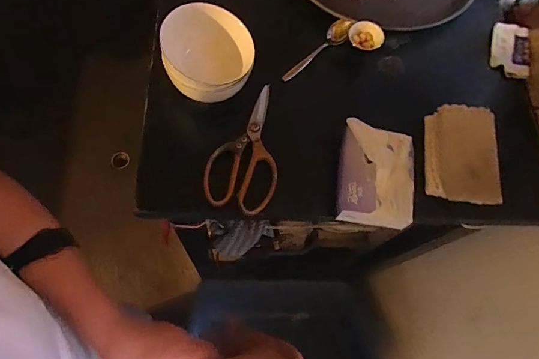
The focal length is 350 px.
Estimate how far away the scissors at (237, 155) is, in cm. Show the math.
Edge pixels: (263, 87), (262, 212)
True size across the line of sight ~ 17.5 cm
Size in the image = sqrt((263 - 262)**2 + (212 - 87)**2) = 125 px
Depth = focal length * true size / size in the image = 350 * 17.5 / 125 = 49.0 cm
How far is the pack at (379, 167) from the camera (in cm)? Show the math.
Edge pixels: (358, 119), (359, 224)
True size across the line of sight ~ 14.1 cm
Size in the image = sqrt((359 - 358)**2 + (224 - 119)**2) = 105 px
Depth = focal length * true size / size in the image = 350 * 14.1 / 105 = 47.0 cm
